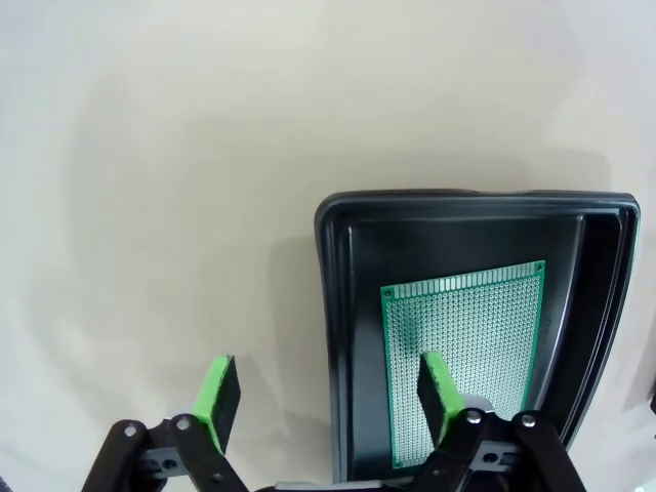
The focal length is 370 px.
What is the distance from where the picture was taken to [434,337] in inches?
6.40

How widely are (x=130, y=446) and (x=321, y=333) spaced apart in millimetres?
94

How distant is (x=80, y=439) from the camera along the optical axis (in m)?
0.182

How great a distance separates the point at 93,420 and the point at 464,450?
0.682 feet

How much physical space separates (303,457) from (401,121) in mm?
179

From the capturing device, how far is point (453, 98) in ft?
0.432

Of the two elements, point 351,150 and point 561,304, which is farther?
point 561,304

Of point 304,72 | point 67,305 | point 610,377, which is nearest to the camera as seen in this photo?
point 304,72

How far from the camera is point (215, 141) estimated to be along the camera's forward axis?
0.438ft

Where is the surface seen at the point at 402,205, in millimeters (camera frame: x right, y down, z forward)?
(23, -14, 114)

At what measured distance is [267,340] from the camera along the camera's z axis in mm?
160

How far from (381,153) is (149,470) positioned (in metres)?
0.138

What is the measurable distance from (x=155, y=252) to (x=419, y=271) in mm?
113

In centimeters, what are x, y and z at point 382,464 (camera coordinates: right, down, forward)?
(3.2, 12.5, 18.9)

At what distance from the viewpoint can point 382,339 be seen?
0.529ft

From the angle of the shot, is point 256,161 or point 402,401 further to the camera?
point 402,401

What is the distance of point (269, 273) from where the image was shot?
151 millimetres

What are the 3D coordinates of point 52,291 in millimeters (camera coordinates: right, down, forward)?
(-140, 21, 149)

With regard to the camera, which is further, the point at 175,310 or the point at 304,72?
the point at 175,310

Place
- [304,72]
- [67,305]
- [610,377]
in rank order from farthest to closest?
[610,377] > [67,305] > [304,72]

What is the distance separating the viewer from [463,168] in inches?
5.53

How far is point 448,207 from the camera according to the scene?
0.115 metres

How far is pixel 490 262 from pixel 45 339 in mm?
233
